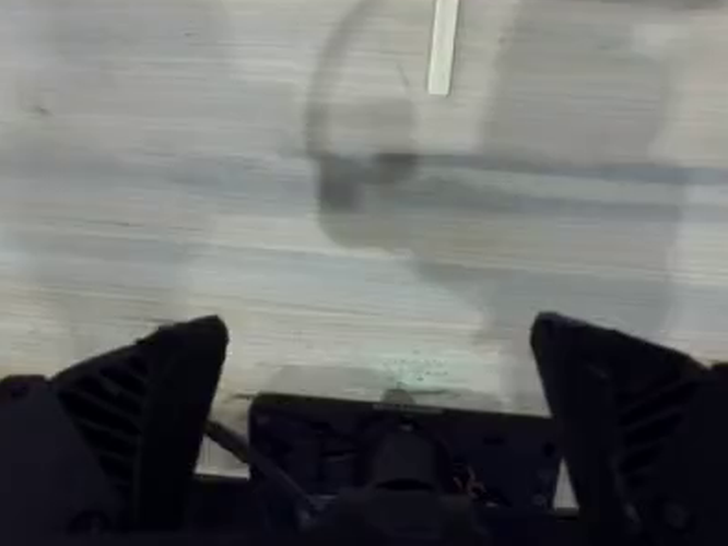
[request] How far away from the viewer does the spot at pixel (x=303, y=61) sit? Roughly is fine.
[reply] 36 cm.
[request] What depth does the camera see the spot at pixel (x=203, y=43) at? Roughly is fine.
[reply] 36 cm.
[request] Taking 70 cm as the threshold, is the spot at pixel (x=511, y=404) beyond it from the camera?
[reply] No.
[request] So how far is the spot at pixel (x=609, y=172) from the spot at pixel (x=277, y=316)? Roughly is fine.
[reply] 21 cm.
